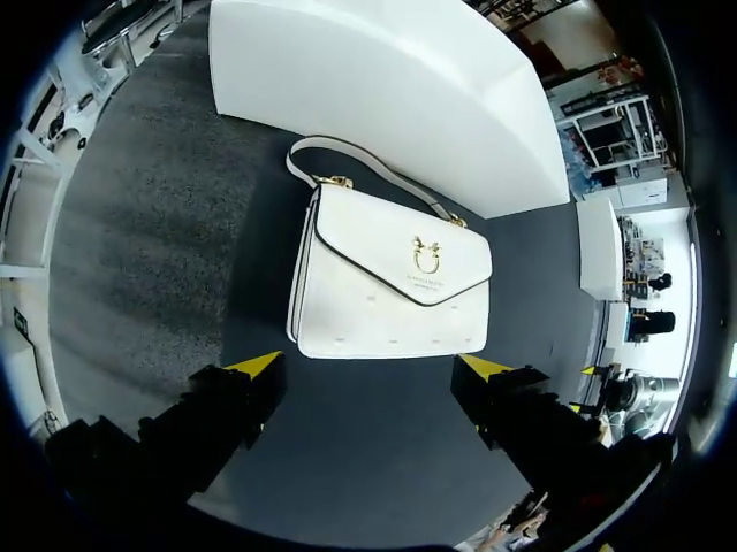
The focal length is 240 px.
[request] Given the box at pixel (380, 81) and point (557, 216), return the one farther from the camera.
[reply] point (557, 216)
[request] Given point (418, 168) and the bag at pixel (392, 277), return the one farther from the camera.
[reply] point (418, 168)
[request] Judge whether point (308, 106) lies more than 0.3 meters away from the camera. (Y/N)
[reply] N
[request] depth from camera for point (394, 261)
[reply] 19.1 centimeters
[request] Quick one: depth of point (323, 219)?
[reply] 17.0 centimeters
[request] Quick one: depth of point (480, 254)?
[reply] 24.1 centimeters
